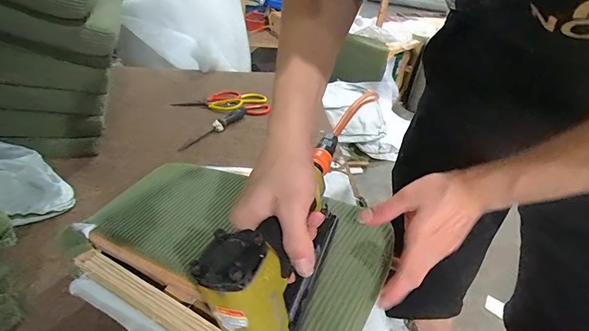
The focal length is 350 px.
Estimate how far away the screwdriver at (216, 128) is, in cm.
89.5
